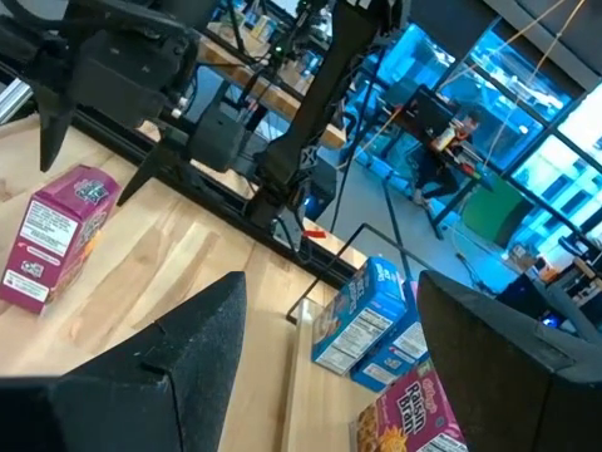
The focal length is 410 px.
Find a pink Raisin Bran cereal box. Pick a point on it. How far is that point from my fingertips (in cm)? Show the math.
Where the fingertips would meet: pixel (342, 292), depth ≈ 10.9 cm
Pink Raisin Bran cereal box: pixel (70, 206), depth ≈ 32.0 cm
Ahead = object depth − fingertip depth = 32.0 − 10.9 = 21.1 cm
Right of the fingertips ≈ -19.4 cm
Down from the fingertips ≈ -3.1 cm
Total distance = √(ahead² + right² + down²) = √(21.1² + (-19.4)² + (-3.1)²) = 28.8 cm
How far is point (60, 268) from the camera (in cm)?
33.9
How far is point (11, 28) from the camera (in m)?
0.27
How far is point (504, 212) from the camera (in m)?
4.37
